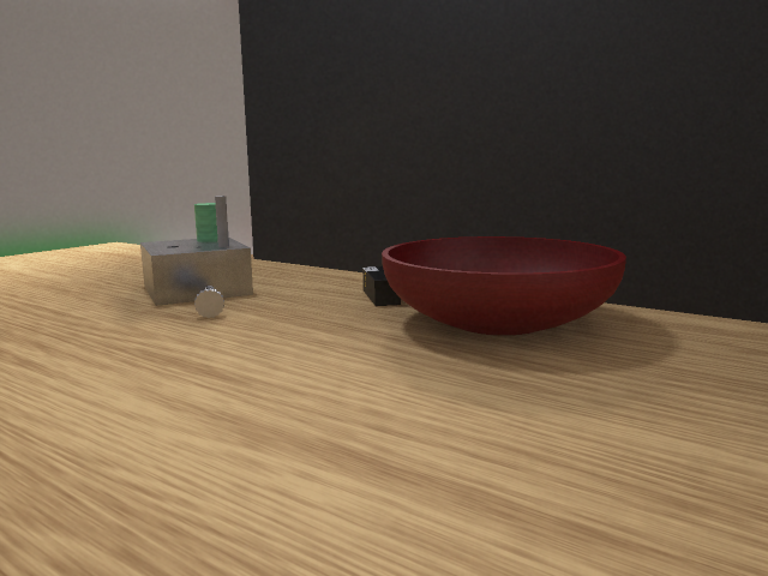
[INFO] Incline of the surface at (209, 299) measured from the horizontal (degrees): 90
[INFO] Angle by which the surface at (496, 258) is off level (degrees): 67
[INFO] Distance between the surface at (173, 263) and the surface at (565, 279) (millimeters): 347
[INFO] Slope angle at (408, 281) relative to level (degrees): 79
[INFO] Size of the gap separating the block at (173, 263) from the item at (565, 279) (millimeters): 152
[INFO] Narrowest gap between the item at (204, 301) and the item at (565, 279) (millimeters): 138
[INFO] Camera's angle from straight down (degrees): 78
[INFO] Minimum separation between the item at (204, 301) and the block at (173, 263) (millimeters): 14
